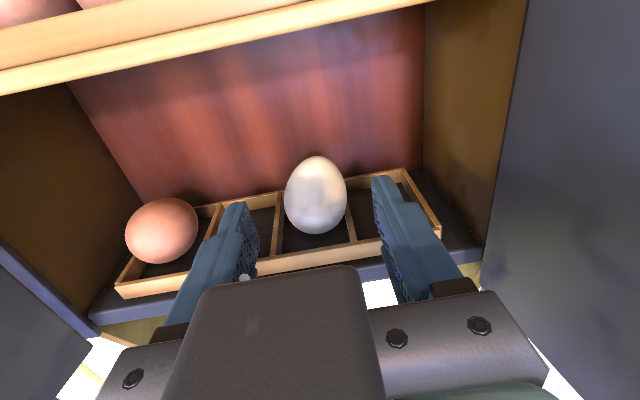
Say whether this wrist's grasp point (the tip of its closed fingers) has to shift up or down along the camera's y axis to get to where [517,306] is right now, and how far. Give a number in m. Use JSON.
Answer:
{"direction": "down", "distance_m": 0.042}

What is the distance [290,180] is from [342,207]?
37mm

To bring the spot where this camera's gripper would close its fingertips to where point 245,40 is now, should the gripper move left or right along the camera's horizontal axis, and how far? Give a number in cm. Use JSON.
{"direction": "left", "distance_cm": 2.3}

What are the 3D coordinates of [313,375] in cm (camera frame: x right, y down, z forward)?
(-0.1, 2.3, 3.9)

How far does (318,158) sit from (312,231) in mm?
47

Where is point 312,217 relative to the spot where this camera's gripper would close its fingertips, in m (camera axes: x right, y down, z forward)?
(0.000, 0.005, 0.020)

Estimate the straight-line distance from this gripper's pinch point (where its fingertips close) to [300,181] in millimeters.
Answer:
25

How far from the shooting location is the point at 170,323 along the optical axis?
0.299 ft

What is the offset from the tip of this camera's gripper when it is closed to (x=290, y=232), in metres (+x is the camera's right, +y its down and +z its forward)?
(-0.017, 0.018, 0.051)

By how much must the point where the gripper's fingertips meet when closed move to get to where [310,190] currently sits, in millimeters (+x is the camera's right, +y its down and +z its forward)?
(-1, -11, 14)

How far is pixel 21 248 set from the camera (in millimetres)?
152

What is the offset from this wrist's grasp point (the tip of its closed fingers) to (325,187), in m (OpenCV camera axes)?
(0.007, -0.013, 0.014)

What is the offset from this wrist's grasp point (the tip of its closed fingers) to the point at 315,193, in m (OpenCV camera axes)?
(0.001, -0.010, 0.014)

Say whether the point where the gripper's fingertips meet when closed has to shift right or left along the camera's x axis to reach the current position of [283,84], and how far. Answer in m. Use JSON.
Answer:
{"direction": "left", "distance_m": 0.022}

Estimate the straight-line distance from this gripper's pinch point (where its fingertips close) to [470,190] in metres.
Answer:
0.094

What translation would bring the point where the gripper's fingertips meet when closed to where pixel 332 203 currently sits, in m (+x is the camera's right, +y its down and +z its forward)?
(0.012, -0.004, 0.019)

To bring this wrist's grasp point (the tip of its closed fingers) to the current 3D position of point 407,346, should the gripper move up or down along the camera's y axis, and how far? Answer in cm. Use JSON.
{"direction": "down", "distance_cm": 2.5}

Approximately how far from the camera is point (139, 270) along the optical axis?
20.0 cm

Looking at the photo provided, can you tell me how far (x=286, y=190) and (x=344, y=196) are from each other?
0.037 meters

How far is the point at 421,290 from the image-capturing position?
8.5cm
